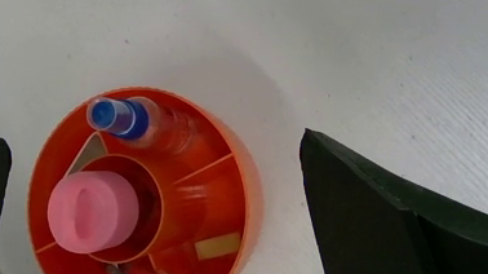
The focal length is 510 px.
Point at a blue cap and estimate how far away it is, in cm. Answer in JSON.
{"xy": [122, 118], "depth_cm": 26.7}
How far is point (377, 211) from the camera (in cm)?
9.5
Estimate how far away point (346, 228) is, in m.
0.112
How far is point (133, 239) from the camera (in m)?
0.286
